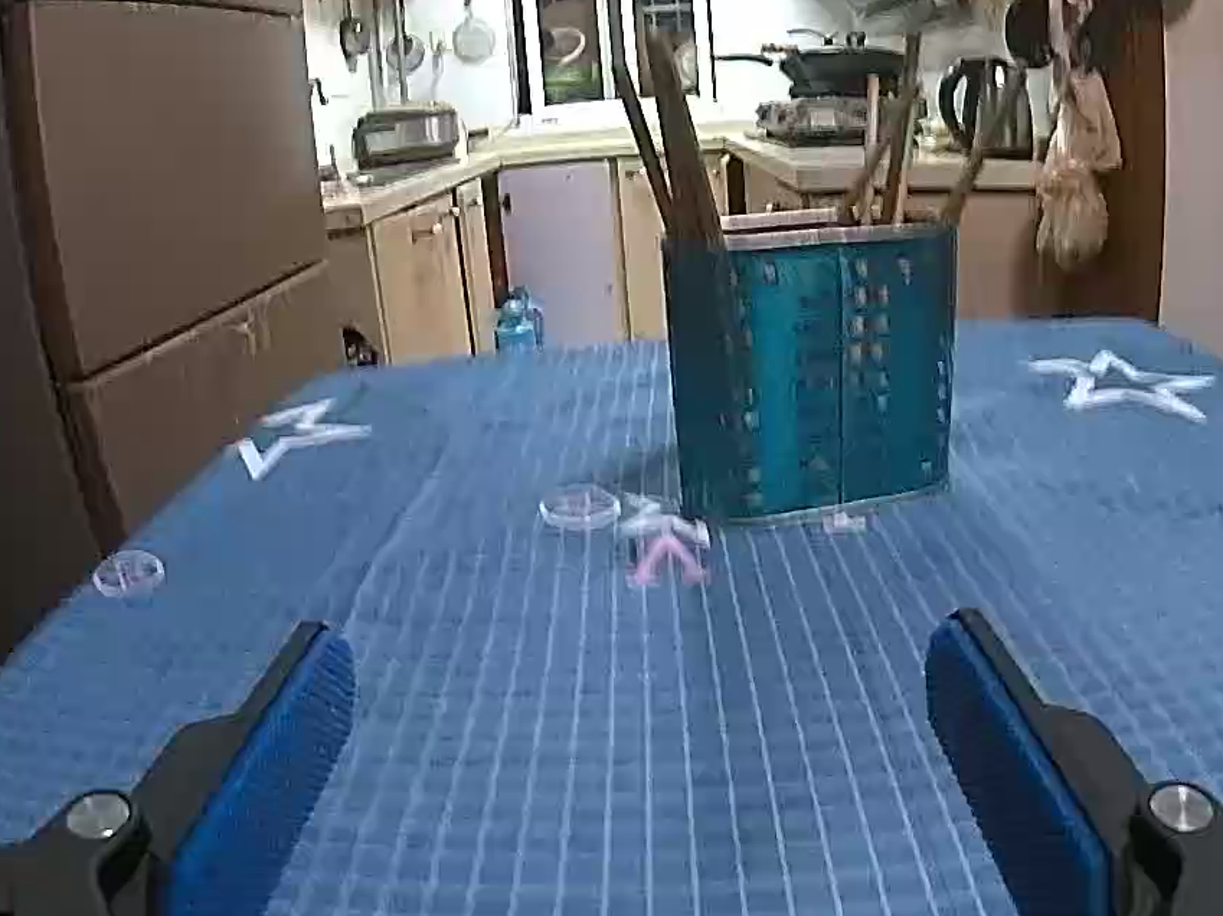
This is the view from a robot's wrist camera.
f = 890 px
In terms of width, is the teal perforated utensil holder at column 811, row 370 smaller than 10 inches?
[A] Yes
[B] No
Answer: [A] Yes
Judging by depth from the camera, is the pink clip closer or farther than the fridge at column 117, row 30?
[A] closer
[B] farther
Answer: [A] closer
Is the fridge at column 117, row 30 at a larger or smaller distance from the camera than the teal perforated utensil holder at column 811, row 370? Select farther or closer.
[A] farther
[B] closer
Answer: [A] farther
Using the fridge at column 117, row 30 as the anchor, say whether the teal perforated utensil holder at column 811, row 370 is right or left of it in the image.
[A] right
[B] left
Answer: [A] right
